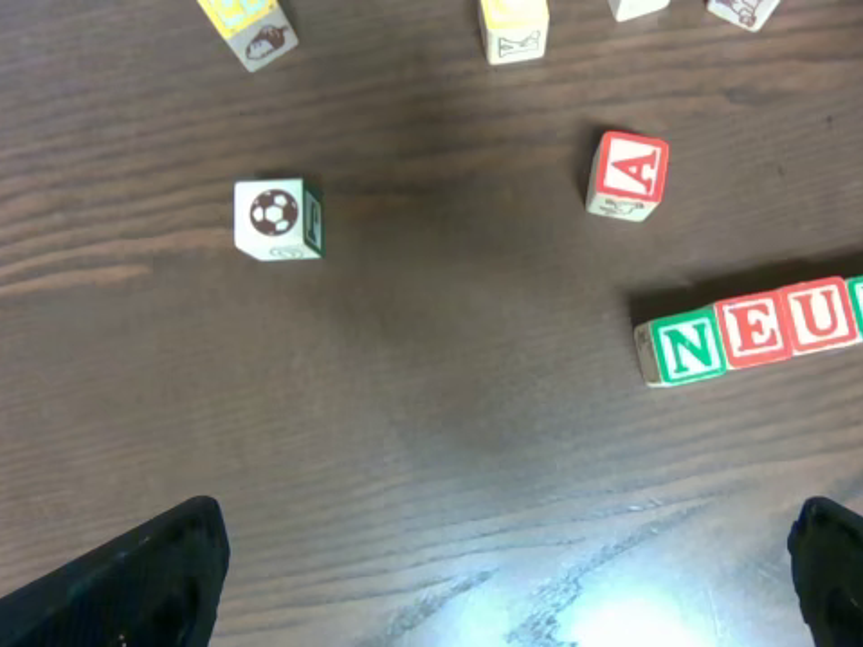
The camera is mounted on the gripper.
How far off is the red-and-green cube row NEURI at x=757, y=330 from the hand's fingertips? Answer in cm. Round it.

20 cm

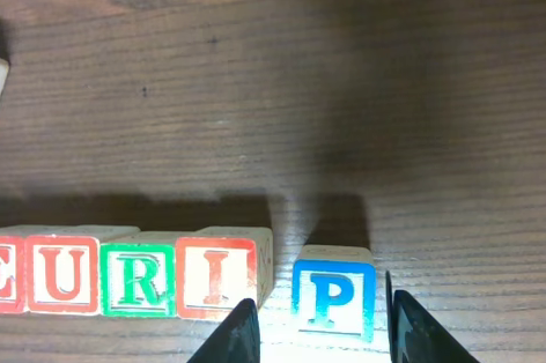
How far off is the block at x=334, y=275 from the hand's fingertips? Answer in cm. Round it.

4 cm

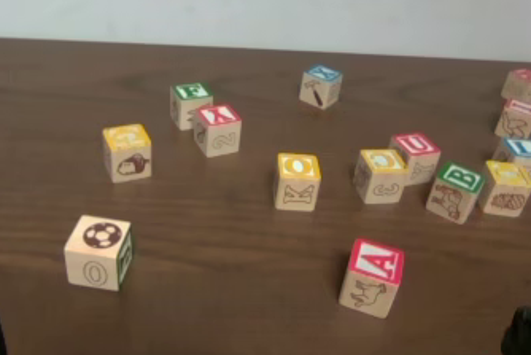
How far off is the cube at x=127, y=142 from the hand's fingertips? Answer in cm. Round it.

29 cm

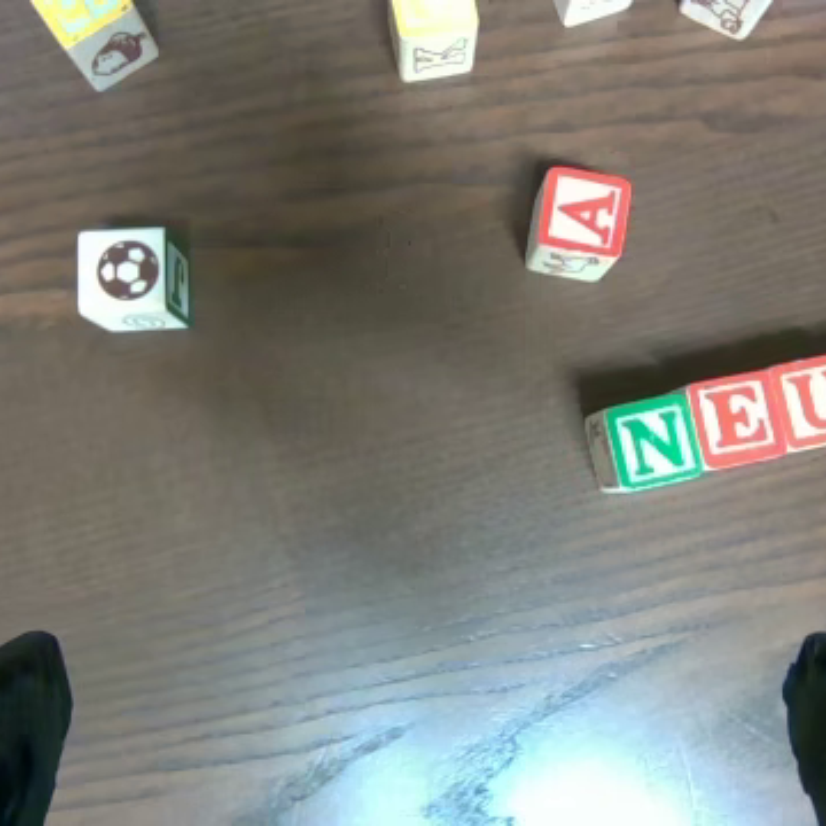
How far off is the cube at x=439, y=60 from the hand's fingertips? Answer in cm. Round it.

25 cm

